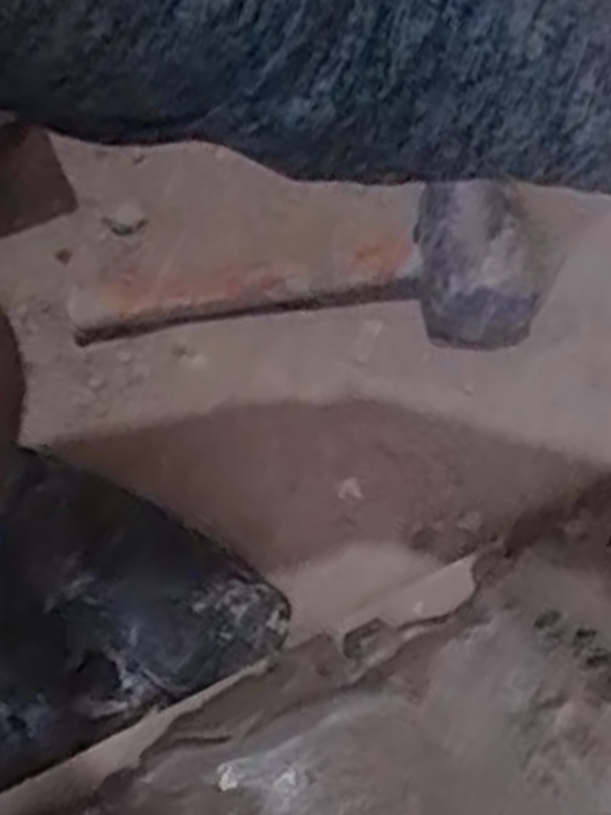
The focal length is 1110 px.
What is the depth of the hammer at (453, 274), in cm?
69.9
